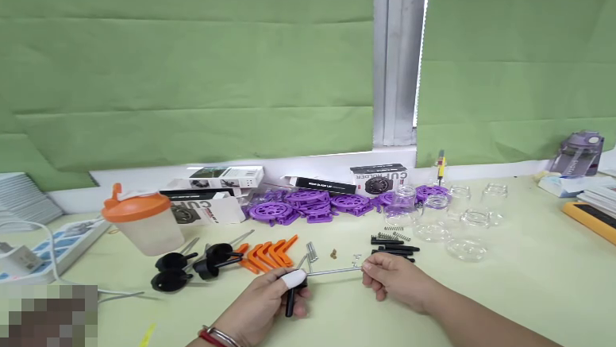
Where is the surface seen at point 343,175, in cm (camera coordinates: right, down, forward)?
(9.8, 0.9, 67.8)

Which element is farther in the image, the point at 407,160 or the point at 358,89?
the point at 407,160

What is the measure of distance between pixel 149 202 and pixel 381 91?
2.008 feet

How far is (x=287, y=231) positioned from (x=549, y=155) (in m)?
0.86

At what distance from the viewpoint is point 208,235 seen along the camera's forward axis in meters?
0.59

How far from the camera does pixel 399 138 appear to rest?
0.74 meters

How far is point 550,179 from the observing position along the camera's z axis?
0.60 m

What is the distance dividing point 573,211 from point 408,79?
0.59m

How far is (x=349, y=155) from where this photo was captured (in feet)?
2.10

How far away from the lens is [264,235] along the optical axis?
0.56 metres

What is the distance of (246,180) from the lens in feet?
2.03

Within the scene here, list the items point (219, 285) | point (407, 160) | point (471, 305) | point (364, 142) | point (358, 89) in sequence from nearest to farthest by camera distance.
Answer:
1. point (471, 305)
2. point (219, 285)
3. point (358, 89)
4. point (364, 142)
5. point (407, 160)

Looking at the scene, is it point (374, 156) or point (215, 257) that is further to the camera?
point (374, 156)

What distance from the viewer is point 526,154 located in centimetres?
67.7

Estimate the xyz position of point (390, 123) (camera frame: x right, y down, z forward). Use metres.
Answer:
(0.243, -0.194, 0.717)

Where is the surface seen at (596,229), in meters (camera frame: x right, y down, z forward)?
(0.573, 0.146, 0.389)

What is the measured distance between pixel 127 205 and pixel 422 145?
669mm

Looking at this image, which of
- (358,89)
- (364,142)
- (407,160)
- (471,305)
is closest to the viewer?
(471,305)

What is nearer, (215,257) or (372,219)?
(215,257)

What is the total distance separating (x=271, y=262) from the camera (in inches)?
17.89

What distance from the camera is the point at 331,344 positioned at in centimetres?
27.5

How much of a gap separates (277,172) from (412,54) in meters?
0.53

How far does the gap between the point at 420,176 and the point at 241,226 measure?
517 millimetres
